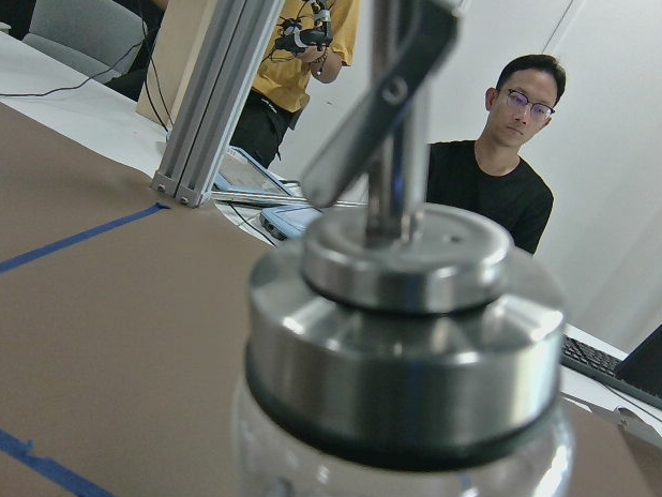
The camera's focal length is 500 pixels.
**Let me check the distance from the black T-shirt at x=490, y=204 to the surface at x=631, y=113. (in inches)**
Straight-line distance, the black T-shirt at x=490, y=204 to the surface at x=631, y=113: 47.4 inches.

**Let me check the distance from the surface at x=311, y=365 to the surface at x=474, y=469. (in inches)**
Straight-line distance, the surface at x=311, y=365 to the surface at x=474, y=469: 3.1 inches.

**Let me check the distance from the surface at x=68, y=371 to the surface at x=470, y=351. (in inches)**
Straight-line distance, the surface at x=68, y=371 to the surface at x=470, y=351: 10.3 inches.

**Let me check the distance from the surface at x=545, y=48 to the surface at x=581, y=26. (in inches)**
Straight-line distance, the surface at x=545, y=48 to the surface at x=581, y=26: 6.3 inches.

